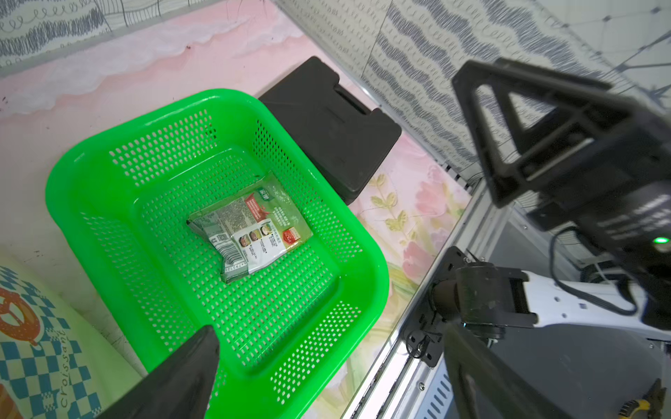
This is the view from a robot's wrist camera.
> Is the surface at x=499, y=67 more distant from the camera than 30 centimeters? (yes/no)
no
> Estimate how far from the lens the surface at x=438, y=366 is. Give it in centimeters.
About 38.1 centimeters.
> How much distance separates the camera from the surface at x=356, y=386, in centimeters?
Roughly 34.6 centimeters.
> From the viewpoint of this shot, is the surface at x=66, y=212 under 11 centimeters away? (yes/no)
no
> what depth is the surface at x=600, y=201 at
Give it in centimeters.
Its depth is about 12.3 centimeters.
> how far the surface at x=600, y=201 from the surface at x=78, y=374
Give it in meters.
Estimated: 0.377 meters.
